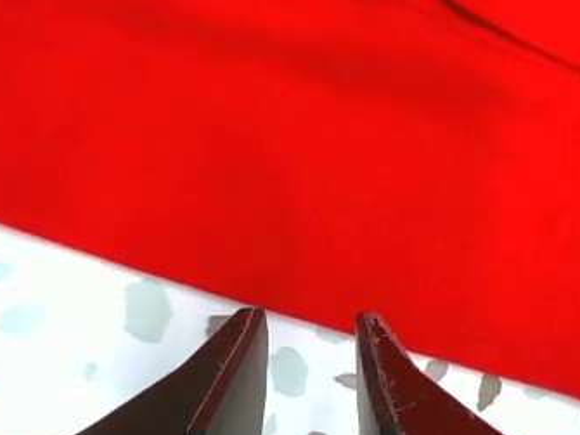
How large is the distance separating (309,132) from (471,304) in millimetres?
76

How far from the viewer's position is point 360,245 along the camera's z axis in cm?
21.3

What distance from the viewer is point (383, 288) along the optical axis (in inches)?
8.39

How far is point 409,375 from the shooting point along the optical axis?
0.102 metres

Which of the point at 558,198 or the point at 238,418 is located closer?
the point at 238,418

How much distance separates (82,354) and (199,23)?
0.106 meters

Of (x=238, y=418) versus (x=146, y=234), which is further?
(x=146, y=234)

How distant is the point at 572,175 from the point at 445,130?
0.153 feet

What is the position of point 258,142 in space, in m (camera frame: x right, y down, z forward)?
(-0.009, -0.023, 0.210)

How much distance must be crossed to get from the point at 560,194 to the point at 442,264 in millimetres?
47

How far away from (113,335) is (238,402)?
109 millimetres

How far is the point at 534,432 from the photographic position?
0.716ft

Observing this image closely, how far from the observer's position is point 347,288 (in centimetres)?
21.2

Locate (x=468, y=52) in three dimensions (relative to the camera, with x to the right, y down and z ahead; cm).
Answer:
(5.8, -5.3, 21.5)

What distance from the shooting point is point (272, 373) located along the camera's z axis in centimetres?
21.2

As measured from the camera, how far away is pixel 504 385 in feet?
0.715

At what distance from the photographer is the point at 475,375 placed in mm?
217

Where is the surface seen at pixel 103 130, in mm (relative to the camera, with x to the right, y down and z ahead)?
(-55, -26, 206)

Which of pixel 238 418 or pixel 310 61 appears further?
pixel 310 61

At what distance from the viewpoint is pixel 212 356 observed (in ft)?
0.376

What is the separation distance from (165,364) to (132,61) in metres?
0.092
